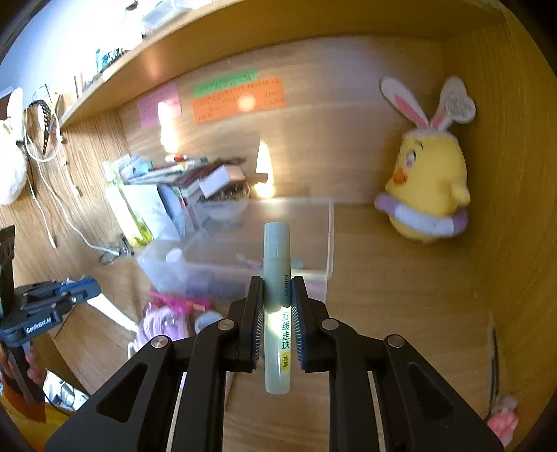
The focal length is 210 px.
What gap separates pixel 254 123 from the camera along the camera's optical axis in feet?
1.282

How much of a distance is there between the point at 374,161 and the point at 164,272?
406 mm

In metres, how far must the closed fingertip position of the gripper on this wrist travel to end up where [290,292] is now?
0.017

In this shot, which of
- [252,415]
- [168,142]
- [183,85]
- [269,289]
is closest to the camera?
[269,289]

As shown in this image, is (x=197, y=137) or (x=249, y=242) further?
(x=197, y=137)

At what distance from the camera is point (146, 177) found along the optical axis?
403 mm

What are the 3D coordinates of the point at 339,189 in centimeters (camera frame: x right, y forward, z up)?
(13.3, 42.5, 8.5)

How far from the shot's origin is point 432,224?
22.0 cm

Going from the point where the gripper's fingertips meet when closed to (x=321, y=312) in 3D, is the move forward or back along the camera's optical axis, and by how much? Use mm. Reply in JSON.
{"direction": "back", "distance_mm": 42}

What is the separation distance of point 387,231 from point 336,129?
207 mm

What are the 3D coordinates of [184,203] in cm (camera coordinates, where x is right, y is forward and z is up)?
(-18.3, 40.9, 5.6)

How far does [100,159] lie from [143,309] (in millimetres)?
415

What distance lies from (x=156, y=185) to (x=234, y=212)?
0.157 m

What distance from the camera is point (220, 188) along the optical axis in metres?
0.415

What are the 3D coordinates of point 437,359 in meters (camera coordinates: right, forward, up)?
(0.171, 0.146, -0.135)

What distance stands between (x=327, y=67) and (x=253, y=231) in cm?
32.9

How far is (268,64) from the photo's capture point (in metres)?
0.310

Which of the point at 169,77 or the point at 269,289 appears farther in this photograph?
the point at 169,77

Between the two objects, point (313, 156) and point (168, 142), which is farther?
point (168, 142)

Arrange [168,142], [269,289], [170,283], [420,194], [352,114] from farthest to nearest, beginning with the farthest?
[168,142]
[352,114]
[170,283]
[420,194]
[269,289]

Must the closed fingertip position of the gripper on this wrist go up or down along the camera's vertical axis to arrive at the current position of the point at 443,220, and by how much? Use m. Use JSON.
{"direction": "up", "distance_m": 0.050}

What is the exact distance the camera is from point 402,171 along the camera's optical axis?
10.59 inches

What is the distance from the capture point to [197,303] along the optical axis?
0.831 feet

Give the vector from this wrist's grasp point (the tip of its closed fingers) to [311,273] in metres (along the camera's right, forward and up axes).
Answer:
(0.034, 0.067, -0.004)

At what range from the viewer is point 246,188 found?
0.432 metres

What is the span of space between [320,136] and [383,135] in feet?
0.395

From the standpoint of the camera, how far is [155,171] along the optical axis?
0.414 metres
